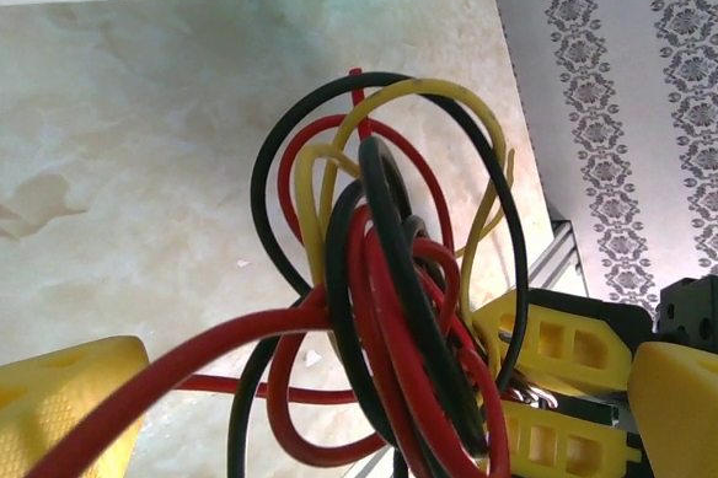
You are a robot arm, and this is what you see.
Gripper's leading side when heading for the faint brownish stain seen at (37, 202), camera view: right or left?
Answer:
left
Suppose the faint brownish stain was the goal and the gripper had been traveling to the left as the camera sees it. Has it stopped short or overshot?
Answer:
stopped short
